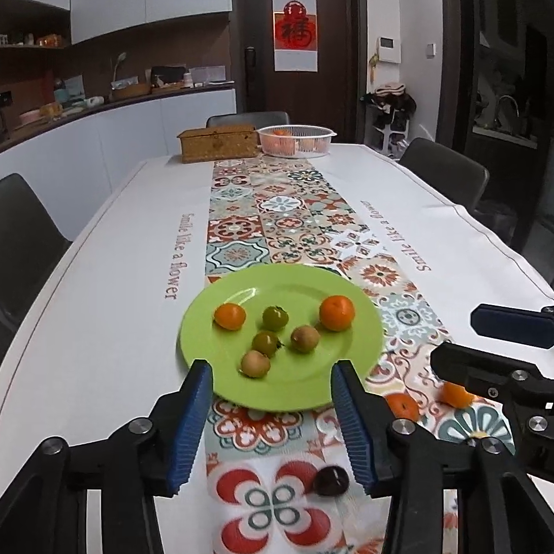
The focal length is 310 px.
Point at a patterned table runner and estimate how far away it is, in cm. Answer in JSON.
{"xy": [285, 544], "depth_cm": 17.4}
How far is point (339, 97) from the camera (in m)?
2.082
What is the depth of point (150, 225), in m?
0.587
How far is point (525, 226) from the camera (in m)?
1.149
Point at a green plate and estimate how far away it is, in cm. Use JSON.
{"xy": [296, 382], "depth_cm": 28.9}
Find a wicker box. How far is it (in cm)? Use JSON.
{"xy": [237, 141], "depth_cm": 92.8}
